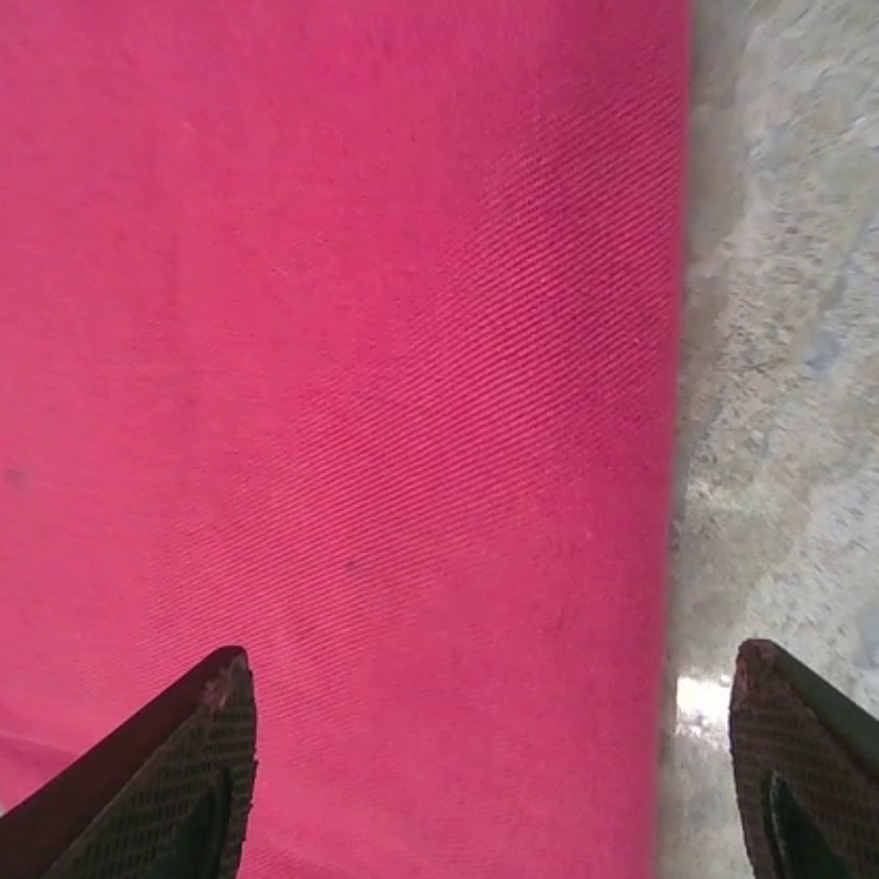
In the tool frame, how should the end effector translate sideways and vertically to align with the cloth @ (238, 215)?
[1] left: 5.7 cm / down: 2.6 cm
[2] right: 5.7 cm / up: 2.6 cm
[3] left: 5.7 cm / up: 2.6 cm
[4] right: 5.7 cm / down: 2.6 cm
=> [3]
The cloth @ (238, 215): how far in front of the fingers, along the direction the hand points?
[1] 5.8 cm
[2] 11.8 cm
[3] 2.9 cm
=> [2]
